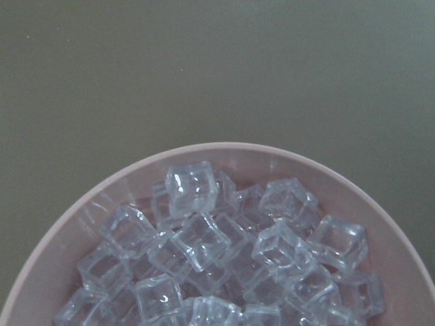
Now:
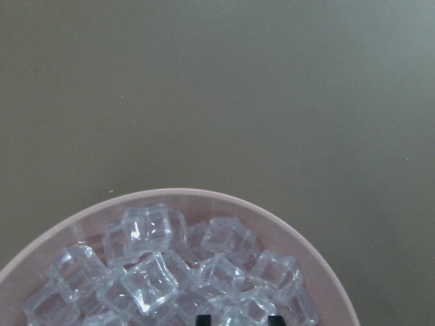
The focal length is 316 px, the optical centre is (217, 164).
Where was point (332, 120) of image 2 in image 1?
[397, 91]
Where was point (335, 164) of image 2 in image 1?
[402, 139]
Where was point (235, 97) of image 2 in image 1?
[288, 68]
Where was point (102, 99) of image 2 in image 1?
[152, 74]
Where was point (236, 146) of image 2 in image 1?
[290, 119]
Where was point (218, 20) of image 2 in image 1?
out of view
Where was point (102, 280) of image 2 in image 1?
[152, 243]
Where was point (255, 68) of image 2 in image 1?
[309, 38]
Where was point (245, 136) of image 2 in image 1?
[300, 109]
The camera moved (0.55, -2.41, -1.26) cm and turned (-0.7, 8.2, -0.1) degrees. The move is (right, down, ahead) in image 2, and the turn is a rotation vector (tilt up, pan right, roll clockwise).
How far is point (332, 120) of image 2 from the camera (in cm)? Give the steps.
Same point in image 1: (397, 91)
Lens distortion: small
Corrected for the turn = (397, 91) rotated by (0.7, -8.2, 0.1) degrees = (342, 92)
Disparity in y = 92 - 120 = -28 px
Pixels from centre = 92 - 164 = -72 px
Depth = (focal length × move down - pixels from centre × move ahead) / disparity = (316 × (-2.41) - (-72) × (-1.26)) / (-28) = (-761.56 - 90.72) / (-28) = -852.28 / (-28) = 30.4 cm
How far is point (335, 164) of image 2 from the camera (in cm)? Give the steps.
Same point in image 1: (402, 139)
Lens distortion: small
Corrected for the turn = (402, 139) rotated by (0.7, -8.2, 0.1) degrees = (346, 137)
Disparity in y = 137 - 164 = -27 px
Pixels from centre = 137 - 164 = -27 px
Depth = (focal length × move down - pixels from centre × move ahead) / disparity = (316 × (-2.41) - (-27) × (-1.26)) / (-27) = (-761.56 - 34.02) / (-27) = -795.58 / (-27) = 29.5 cm
